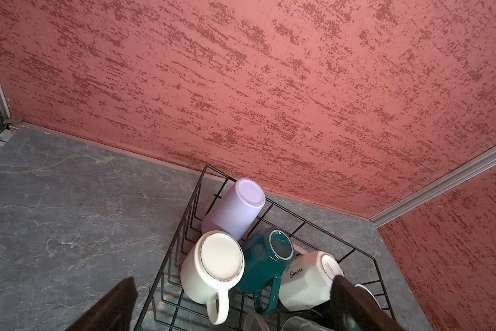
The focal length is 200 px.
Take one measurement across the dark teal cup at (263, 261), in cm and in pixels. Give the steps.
Real span ≈ 11.9 cm
Edges: (252, 294), (276, 228)
Span in the image = √((276 - 252)² + (294 - 228)²) = 70 px
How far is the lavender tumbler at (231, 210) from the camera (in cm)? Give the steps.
Real span ≈ 7.2 cm
Edges: (218, 200), (251, 224)
Span in the image = √((251 - 218)² + (224 - 200)²) = 41 px
Depth = focal length × real span / span in the image = 200 × 7.2 / 41 = 35.1 cm
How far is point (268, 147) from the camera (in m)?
0.506
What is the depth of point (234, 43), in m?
0.333
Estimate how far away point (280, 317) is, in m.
0.389
